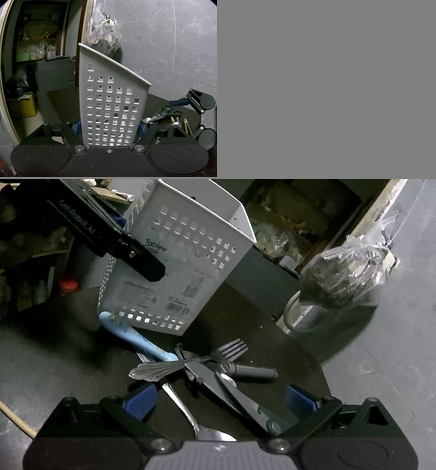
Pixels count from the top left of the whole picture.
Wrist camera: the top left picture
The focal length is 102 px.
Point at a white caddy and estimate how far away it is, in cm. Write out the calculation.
Pixel: (112, 103)
Edges: (79, 95), (147, 94)
Size in pixels = √((147 − 79)² + (95 − 94)²) = 68 px
Physical size ≈ 7.1 cm
Depth = focal length × physical size ÷ size in pixels = 102 × 7.1 ÷ 68 = 10.6 cm
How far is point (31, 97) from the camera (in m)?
1.190
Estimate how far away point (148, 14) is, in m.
0.435
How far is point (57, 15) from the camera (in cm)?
130.8
